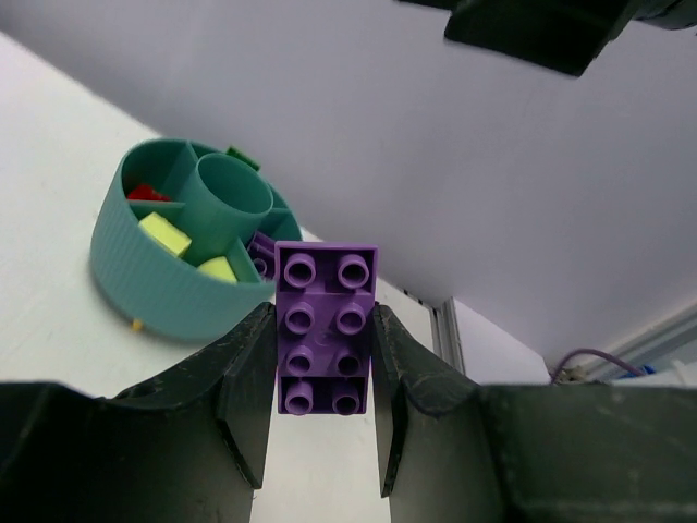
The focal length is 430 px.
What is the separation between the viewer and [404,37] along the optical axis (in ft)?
1.553

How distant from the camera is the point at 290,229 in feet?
1.243

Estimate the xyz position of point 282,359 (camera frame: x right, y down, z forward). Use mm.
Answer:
(-19, 31, 143)

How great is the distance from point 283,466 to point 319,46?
43.4 cm

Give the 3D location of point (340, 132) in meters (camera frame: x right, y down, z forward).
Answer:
(0.000, -0.168, 0.538)

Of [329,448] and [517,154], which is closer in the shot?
[329,448]

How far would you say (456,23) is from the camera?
0.594ft

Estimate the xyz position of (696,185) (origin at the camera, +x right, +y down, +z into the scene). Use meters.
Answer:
(0.457, -0.102, 0.542)

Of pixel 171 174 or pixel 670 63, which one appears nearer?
pixel 171 174

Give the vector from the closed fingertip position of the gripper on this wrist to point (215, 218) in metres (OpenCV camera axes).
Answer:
(-0.081, -0.049, 0.146)

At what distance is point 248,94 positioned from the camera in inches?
20.41

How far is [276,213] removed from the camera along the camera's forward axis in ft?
1.226

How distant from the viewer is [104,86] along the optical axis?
0.522 meters

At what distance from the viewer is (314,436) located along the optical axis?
0.363m

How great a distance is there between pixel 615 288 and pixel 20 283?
29.07 inches

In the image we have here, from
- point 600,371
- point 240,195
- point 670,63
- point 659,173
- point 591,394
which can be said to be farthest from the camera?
point 600,371

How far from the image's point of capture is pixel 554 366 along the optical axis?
763 millimetres

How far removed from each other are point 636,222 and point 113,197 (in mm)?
633

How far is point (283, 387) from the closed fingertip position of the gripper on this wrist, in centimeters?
3.0

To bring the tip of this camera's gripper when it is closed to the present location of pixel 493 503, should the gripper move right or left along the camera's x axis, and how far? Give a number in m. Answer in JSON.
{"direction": "right", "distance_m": 0.019}

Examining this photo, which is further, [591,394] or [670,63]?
[670,63]

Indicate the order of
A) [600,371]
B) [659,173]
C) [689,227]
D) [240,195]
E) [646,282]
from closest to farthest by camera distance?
[240,195] < [659,173] < [689,227] < [646,282] < [600,371]

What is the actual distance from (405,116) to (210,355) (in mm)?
486

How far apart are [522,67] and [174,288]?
17.44 inches

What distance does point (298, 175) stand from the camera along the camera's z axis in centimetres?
57.3

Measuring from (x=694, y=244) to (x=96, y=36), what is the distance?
82.1cm

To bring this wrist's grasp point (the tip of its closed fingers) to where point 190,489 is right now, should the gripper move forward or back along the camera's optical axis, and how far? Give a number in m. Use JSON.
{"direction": "back", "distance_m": 0.084}
